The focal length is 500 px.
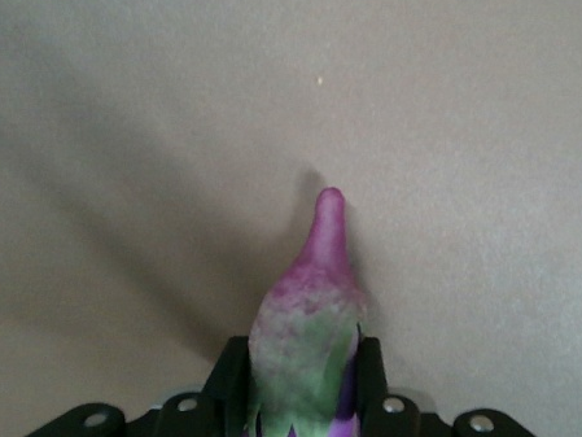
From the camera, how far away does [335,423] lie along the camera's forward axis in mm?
137

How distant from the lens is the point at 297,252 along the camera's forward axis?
0.529ft

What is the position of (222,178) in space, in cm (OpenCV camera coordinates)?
(-2.1, -1.3, 15.7)

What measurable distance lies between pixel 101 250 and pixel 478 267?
12.1 centimetres

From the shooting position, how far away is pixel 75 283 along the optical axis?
16.6 cm

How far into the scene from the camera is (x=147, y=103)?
0.154 meters

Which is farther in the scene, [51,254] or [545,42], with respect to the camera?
[51,254]

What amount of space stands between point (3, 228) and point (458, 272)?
5.68 inches

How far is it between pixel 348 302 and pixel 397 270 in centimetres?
2.6

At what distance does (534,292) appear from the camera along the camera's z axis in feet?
0.527

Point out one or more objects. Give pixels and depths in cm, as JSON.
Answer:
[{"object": "eggplant", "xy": [305, 346], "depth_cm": 13.7}, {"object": "bench", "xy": [538, 74], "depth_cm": 14.7}]

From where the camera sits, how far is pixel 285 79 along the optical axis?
0.151 meters

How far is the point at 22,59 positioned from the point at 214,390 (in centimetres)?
11.1

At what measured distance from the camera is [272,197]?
0.158m

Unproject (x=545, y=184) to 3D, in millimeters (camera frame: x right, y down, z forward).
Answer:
(81, -11, 153)

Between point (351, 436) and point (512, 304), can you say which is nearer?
point (351, 436)

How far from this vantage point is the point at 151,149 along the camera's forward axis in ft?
0.514
